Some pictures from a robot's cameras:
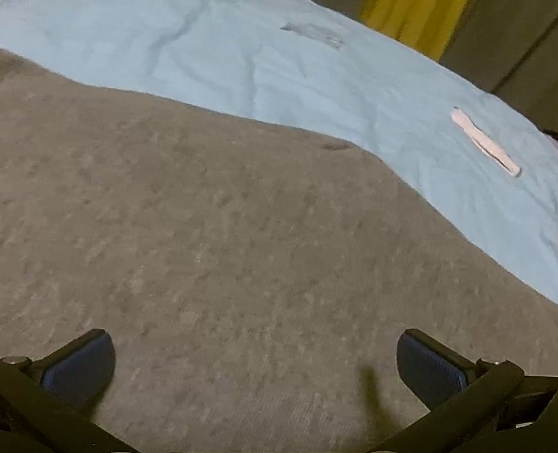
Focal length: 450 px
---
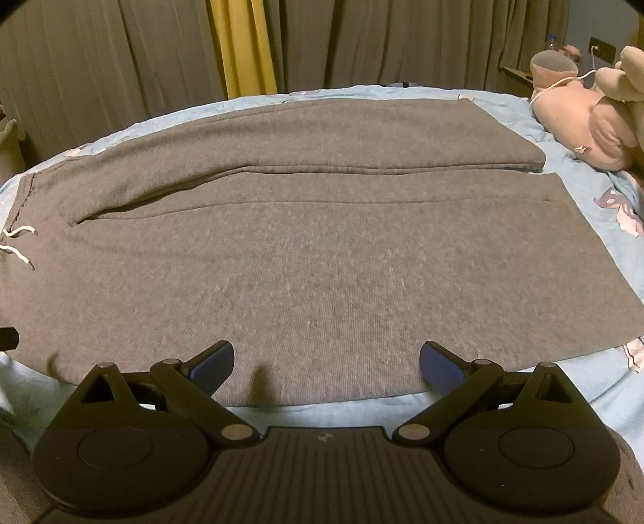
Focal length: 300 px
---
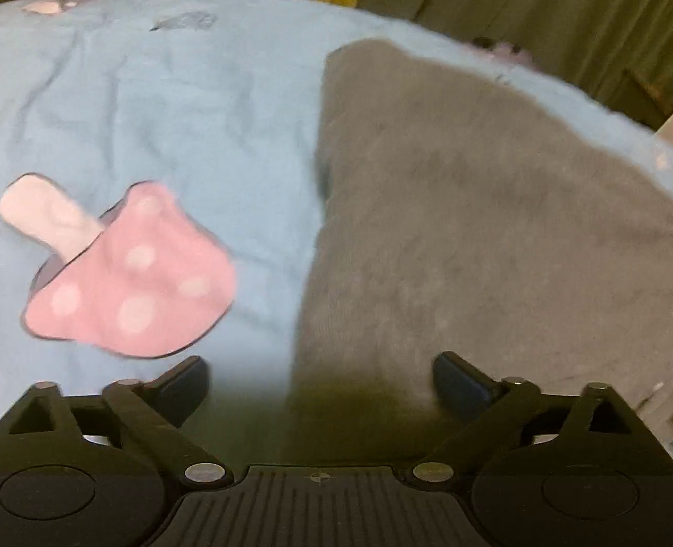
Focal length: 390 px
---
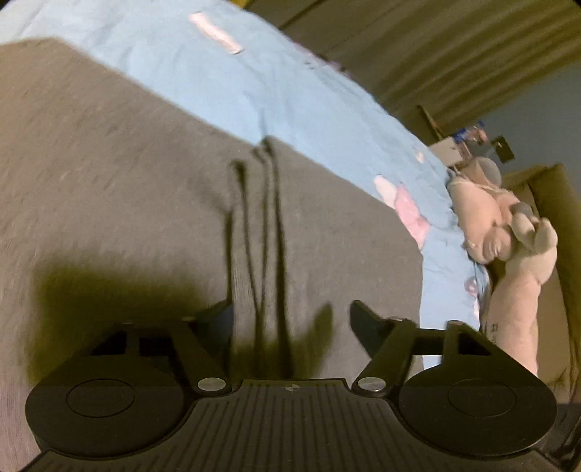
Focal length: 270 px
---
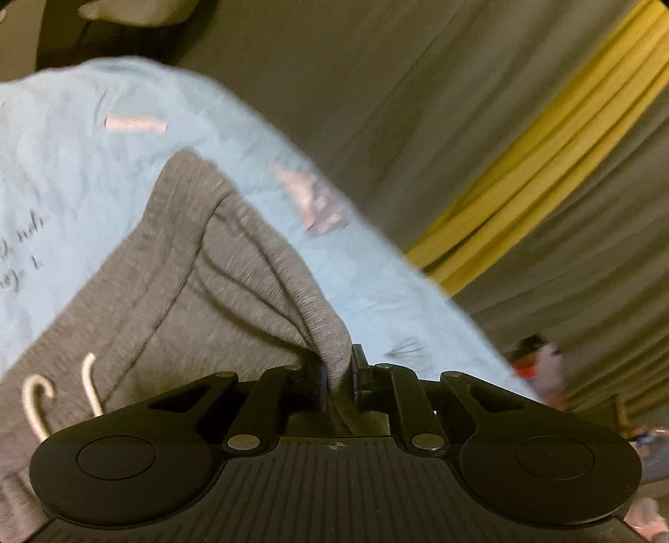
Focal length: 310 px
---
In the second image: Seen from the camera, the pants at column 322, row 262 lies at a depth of 246 mm.
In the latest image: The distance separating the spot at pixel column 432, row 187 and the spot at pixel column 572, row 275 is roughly 675 mm.
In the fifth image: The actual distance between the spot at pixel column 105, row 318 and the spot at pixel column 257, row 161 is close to 246 mm.
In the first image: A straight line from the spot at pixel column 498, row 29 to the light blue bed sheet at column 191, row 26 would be 1104 mm long.
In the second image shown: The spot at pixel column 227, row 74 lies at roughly 1021 mm from the camera.
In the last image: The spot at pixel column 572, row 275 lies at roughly 970 mm from the camera.
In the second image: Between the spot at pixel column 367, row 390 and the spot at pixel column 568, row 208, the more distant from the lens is the spot at pixel column 568, row 208.
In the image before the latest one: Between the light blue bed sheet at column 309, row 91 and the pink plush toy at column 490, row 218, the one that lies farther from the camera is the pink plush toy.
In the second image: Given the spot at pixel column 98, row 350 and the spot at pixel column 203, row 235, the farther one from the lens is the spot at pixel column 203, row 235.
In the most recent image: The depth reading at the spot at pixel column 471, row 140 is 867 mm.
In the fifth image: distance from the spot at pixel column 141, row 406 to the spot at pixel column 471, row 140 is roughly 1054 mm
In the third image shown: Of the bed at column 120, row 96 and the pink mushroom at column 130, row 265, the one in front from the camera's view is the pink mushroom.
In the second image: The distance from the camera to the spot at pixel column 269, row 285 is 234 mm.
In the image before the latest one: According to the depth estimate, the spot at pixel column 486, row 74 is 1052 mm from the camera.
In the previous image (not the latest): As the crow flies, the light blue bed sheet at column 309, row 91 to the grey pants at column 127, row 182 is 289 mm.
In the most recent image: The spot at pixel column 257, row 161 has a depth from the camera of 339 mm.
